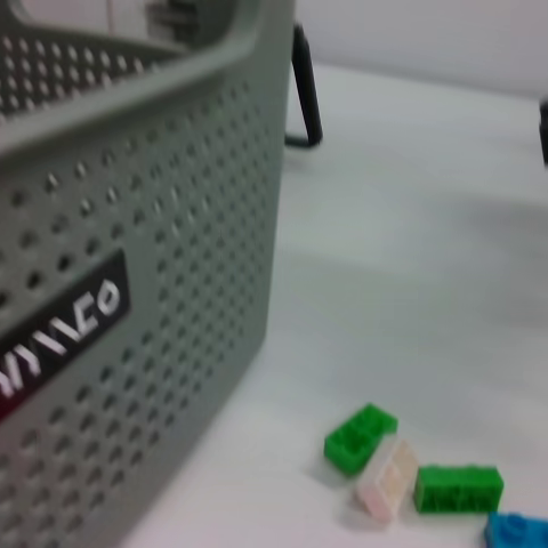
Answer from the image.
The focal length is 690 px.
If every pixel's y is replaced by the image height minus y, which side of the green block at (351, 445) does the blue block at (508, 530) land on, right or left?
right

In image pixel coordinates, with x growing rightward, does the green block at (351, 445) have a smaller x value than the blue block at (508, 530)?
yes

